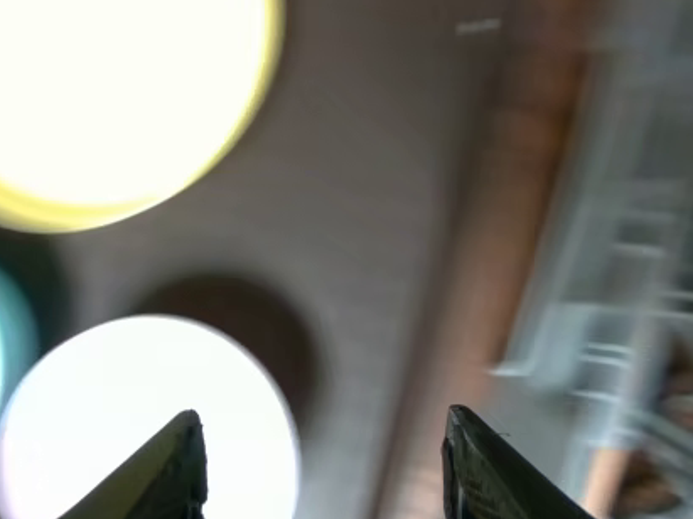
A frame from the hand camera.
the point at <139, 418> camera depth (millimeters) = 250
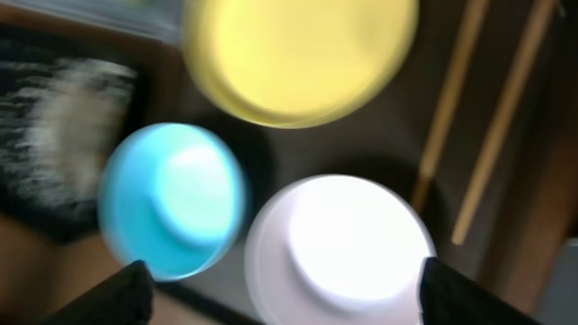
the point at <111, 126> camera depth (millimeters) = 341
